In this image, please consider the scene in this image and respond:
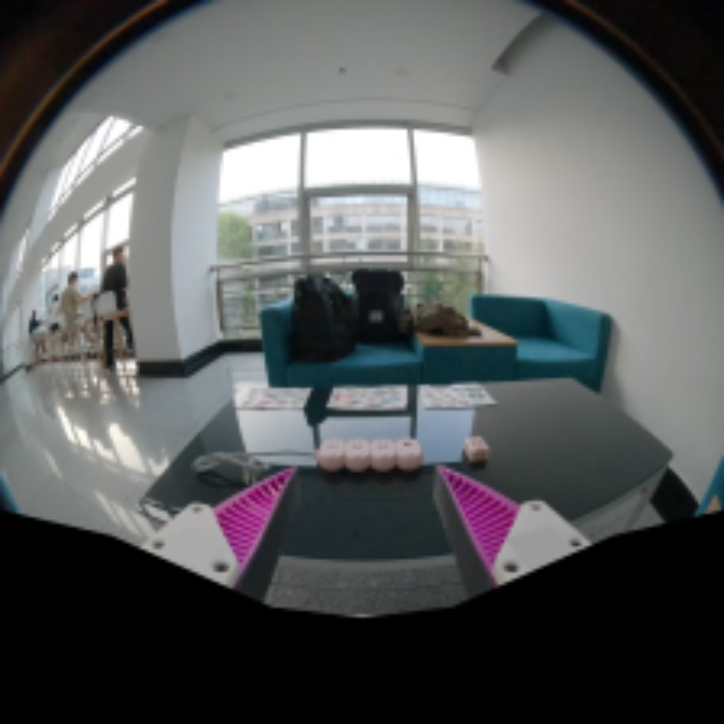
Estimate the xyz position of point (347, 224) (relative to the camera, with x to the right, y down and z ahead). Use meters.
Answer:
(-0.179, -1.607, 3.061)

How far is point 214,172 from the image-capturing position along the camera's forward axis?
2628 mm

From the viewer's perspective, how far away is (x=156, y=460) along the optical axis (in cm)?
116.9

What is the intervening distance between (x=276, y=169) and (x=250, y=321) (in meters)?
2.004

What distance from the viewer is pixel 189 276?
2.538 metres

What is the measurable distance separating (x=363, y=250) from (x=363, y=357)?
2.222 metres

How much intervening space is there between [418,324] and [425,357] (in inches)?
7.68

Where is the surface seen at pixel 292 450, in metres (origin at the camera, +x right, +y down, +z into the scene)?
(-0.146, 0.187, 0.557)

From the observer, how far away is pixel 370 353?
137.1cm

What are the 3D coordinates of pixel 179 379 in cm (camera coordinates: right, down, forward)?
(-181.0, 18.4, 236.4)

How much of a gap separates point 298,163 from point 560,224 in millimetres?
2972

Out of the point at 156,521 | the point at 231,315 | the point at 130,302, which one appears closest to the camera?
the point at 156,521

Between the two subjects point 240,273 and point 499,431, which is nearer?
point 499,431

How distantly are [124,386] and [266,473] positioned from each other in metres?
2.871

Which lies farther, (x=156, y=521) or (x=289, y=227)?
(x=289, y=227)

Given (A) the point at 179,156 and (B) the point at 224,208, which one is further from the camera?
(B) the point at 224,208

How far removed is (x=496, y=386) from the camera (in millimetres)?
847

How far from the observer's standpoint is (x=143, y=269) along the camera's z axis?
218.9 cm

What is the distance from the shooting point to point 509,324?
1755 mm

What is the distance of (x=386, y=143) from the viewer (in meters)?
2.717

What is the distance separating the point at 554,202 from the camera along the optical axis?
145.2cm

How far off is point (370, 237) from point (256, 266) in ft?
4.594

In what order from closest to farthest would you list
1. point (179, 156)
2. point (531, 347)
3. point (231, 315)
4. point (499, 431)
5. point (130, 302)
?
1. point (499, 431)
2. point (531, 347)
3. point (179, 156)
4. point (130, 302)
5. point (231, 315)
